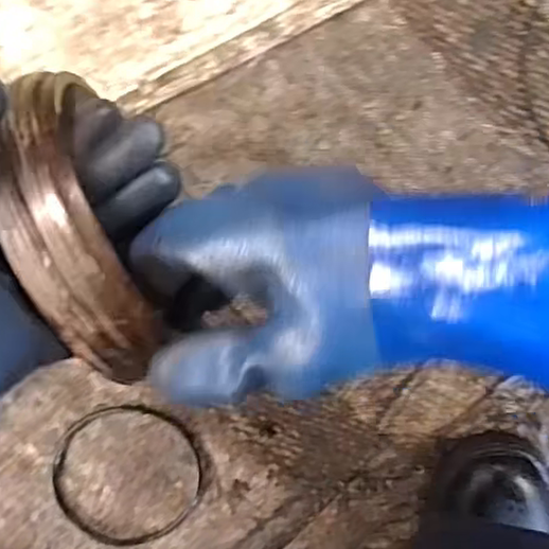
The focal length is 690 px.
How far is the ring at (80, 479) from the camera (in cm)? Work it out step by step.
Endpoints: (52, 474), (209, 474)
Actual span ≈ 12.0 cm
Span in the image = 209 - 52 = 157 px
Depth = focal length · actual span / span in the image = 690 · 12.0 / 157 = 52.7 cm
